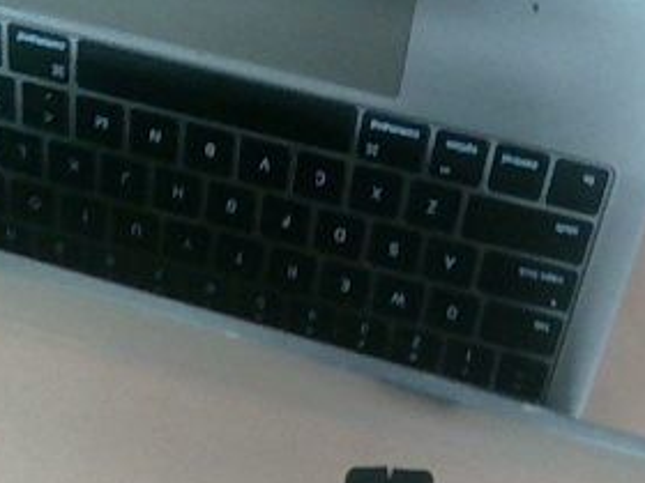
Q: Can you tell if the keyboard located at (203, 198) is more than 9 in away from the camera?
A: Yes.
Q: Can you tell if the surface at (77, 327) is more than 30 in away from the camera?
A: No.
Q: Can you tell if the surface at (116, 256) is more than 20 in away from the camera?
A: No.
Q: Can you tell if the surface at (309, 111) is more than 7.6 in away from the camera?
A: Yes.
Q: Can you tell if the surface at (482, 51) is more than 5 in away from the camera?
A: Yes.
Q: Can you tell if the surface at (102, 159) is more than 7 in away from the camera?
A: Yes.
